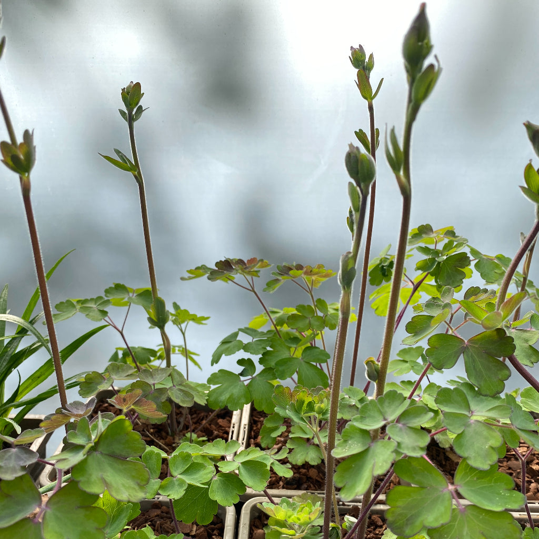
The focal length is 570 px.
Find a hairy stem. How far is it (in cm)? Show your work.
Position in the image: (367, 250)
Edges: (352, 383), (371, 101)
Span in the image = sqrt((371 - 352)^2 + (383 - 101)^2) = 283 px
Physical span ≈ 17.9 cm
Distance from the camera = focal length * physical span / span in the image = 570 * 17.9 / 283 = 36.1 cm
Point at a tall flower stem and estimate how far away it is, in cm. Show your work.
Position in the image: (149, 251)
Edges: (130, 111), (176, 431)
Span in the image = sqrt((176 - 130)^2 + (431 - 111)^2) = 323 px
Physical span ≈ 21.1 cm
Distance from the camera = focal length * physical span / span in the image = 570 * 21.1 / 323 = 37.2 cm
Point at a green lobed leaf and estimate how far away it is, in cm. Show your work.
Position in the image: (115, 463)
Edges: (110, 493), (125, 418)
Span in the image = sqrt((125 - 110)^2 + (493 - 418)^2) = 76 px
Physical span ≈ 3.4 cm
Distance from the camera = focal length * physical span / span in the image = 570 * 3.4 / 76 = 25.5 cm
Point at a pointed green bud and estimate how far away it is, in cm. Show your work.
Position in the image: (360, 168)
Edges: (351, 143), (368, 193)
Span in the image = sqrt((368 - 351)^2 + (193 - 143)^2) = 53 px
Physical span ≈ 2.3 cm
Distance from the camera = focal length * physical span / span in the image = 570 * 2.3 / 53 = 24.7 cm
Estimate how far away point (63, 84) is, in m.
0.531
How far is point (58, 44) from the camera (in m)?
0.517
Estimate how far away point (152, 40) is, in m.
0.515
